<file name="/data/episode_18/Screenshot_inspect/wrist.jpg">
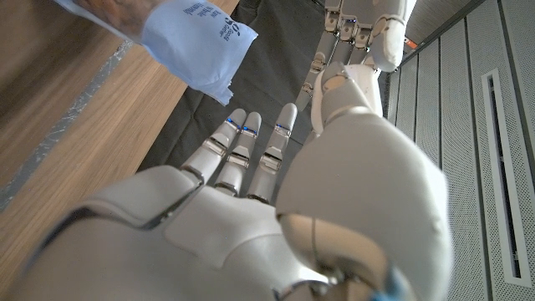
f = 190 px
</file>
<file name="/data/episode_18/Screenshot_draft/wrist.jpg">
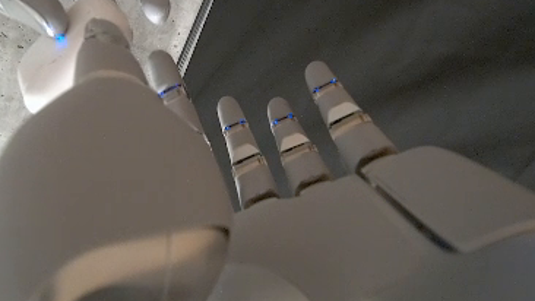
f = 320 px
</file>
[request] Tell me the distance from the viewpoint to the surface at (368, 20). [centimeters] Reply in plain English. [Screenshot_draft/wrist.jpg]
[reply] The z-distance from the camera to the surface at (368, 20) is 51.3 cm.
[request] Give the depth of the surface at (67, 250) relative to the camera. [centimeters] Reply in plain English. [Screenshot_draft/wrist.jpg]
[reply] Seen from the camera, the surface at (67, 250) lies at a depth of 4.2 cm.
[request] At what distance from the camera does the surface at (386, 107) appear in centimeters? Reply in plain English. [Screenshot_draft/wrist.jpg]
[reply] The depth of the surface at (386, 107) is 51.0 cm.
